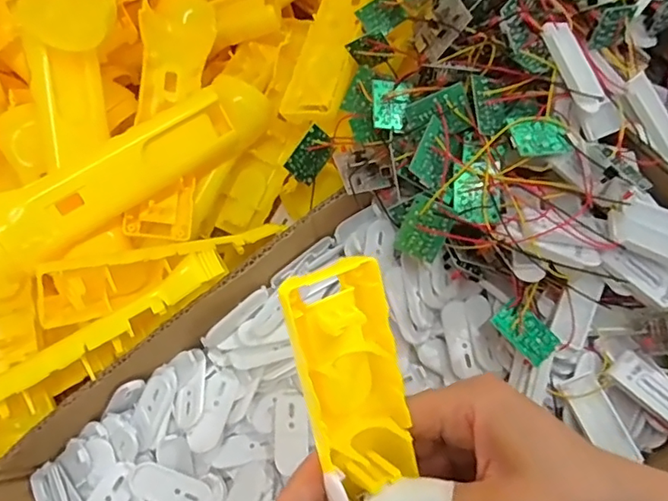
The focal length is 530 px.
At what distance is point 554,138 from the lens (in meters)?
0.311

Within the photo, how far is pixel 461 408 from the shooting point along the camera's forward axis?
0.235 m

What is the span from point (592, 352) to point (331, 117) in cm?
21.9

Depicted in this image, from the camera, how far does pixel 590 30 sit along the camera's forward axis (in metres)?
0.345

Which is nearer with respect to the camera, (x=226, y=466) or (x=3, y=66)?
(x=226, y=466)

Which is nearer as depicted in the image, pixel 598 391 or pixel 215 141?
pixel 598 391

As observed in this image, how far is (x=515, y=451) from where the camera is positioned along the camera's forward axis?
220 millimetres

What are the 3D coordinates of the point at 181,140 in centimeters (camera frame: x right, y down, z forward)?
(-9.8, -7.1, 33.5)

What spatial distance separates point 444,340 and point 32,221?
9.99 inches

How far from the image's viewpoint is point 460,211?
1.036 ft

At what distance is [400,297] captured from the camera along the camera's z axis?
33.3 cm

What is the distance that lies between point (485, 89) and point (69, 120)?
0.820 feet

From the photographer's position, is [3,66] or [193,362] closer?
[193,362]

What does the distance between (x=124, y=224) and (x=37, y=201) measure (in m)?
0.053

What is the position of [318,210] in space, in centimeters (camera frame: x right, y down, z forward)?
(-1.0, -2.4, 32.1)

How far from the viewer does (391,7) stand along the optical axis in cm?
37.4

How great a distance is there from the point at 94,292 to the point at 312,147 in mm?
164

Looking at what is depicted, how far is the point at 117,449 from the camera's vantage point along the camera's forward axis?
1.030ft

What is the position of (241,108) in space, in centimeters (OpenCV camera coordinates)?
(-6.5, -9.9, 36.6)

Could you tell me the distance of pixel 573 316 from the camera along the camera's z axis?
32.3cm

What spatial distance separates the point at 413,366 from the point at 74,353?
19.9 centimetres
